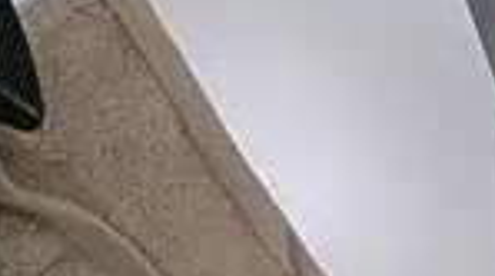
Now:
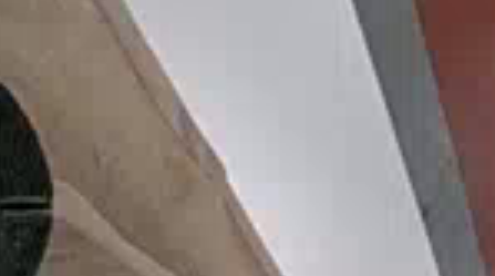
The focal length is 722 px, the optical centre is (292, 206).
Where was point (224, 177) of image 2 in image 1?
[321, 265]
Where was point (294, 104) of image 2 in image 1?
[402, 143]
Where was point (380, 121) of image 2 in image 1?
out of view
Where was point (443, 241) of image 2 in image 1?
out of view
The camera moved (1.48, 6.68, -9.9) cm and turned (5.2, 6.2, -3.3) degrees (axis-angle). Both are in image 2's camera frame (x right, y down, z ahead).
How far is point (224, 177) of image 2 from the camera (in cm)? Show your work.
Match in image 1: (321, 265)
Lens distortion: small
With the camera's turn undone = (321, 265) rotated by (-5.2, -6.2, 3.3) degrees = (237, 331)
Shift in y = 331 - 177 = 154 px
Pixels from centre = 331 - 206 = 125 px
Depth = (focal length · move down - pixels from centre · move ahead) / shift = (722 · 6.68 - 125 · (-9.9)) / 154 = (4822.96 - (-1237.5)) / 154 = 6060.46 / 154 = 39.4 cm
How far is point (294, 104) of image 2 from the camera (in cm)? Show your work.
Match in image 1: (402, 143)
Lens distortion: small
With the camera's turn undone = (402, 143) rotated by (-5.2, -6.2, 3.3) degrees = (324, 213)
Shift in y = 213 - 104 = 109 px
Pixels from centre = 213 - 206 = 7 px
Depth = (focal length · move down - pixels from centre · move ahead) / shift = (722 · 6.68 - 7 · (-9.9)) / 109 = (4822.96 - (-69.3)) / 109 = 4892.26 / 109 = 44.9 cm
